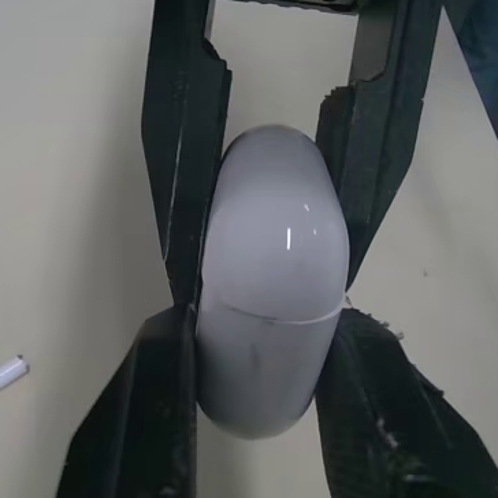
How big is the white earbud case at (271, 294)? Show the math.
Actual size ≈ 5.1 cm
Endpoints: (254, 438), (292, 128)
Apparent size = sqrt((292 - 254)^2 + (438 - 128)^2) = 312 px
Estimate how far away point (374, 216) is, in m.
0.091
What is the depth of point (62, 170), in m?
0.238
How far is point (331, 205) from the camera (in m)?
0.075
